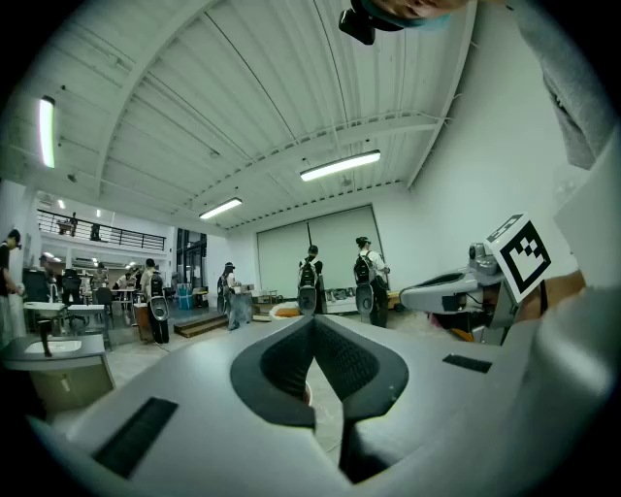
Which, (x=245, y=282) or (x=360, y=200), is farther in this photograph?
(x=245, y=282)

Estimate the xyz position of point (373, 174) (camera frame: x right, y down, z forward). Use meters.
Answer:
(1.435, -1.670, 3.056)

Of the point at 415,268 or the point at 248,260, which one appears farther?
the point at 248,260

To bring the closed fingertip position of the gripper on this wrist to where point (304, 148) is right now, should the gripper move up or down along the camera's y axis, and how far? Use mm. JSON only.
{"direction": "up", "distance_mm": 1508}

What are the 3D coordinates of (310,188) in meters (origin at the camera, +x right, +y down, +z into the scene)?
(-0.008, -1.309, 3.214)

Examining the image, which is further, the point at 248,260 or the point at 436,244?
the point at 248,260

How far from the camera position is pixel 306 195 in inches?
136.42

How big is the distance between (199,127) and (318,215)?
3220mm

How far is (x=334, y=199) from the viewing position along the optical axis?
3786 mm

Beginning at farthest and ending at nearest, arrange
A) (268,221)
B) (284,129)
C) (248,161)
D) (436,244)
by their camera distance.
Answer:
1. (268,221)
2. (436,244)
3. (248,161)
4. (284,129)

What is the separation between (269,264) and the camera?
435.7cm

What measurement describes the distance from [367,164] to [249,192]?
2.48 meters

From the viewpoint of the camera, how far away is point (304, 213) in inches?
156.60

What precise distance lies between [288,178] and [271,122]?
1.21 meters

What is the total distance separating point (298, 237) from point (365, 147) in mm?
2807

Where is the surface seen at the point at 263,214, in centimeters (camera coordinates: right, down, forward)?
(-131.1, -87.5, 384.7)

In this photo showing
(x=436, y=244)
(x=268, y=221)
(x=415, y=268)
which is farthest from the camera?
(x=268, y=221)

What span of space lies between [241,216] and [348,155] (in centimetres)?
300.3

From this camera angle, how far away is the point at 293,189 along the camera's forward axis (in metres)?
3.09

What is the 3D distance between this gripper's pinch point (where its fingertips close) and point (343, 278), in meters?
3.77

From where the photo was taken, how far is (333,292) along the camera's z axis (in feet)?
11.81

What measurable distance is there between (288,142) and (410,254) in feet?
11.52

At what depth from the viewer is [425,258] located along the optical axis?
3.04 m

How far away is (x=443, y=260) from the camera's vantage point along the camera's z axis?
245.0 centimetres

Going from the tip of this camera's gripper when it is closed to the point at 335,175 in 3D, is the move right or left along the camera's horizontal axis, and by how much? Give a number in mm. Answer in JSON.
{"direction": "right", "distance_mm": 493}

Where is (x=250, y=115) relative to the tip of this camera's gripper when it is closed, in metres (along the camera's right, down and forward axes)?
(-0.725, -1.597, 1.209)

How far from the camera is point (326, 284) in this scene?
12.495 ft
